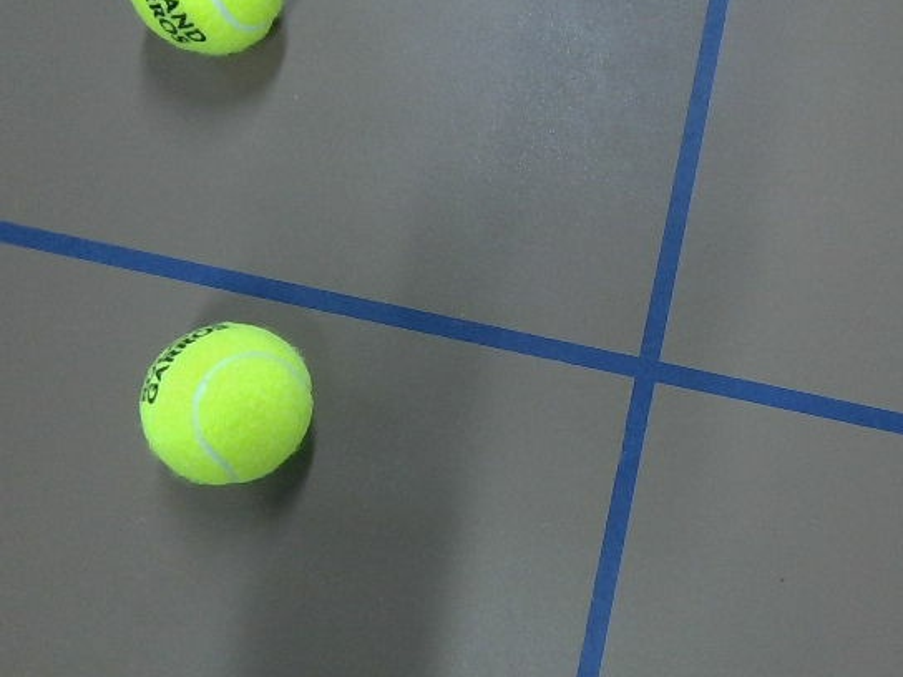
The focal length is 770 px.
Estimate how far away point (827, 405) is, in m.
0.374
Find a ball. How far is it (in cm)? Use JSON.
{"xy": [226, 400], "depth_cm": 30.1}
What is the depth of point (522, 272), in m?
0.377
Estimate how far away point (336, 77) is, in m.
0.384
